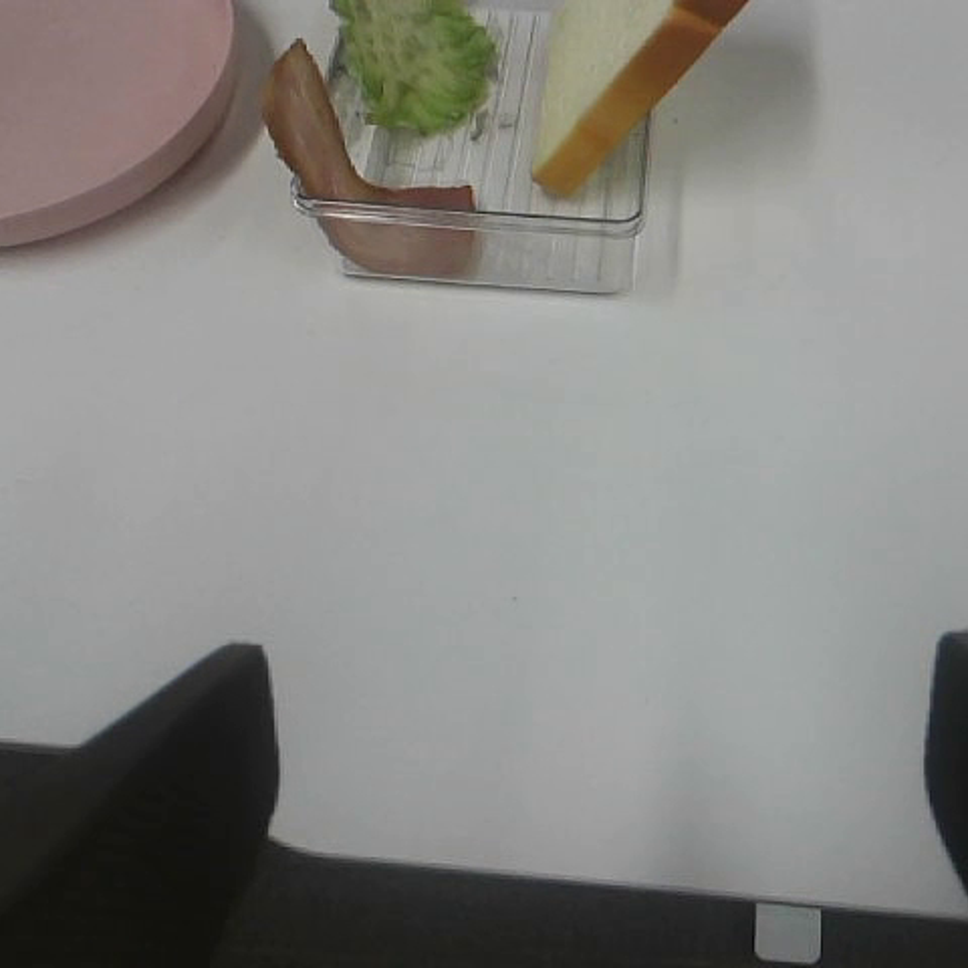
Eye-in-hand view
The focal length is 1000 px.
Aiming the tool tip at the pink plate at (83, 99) without moving forward requires 220mm to the left and 55mm up.
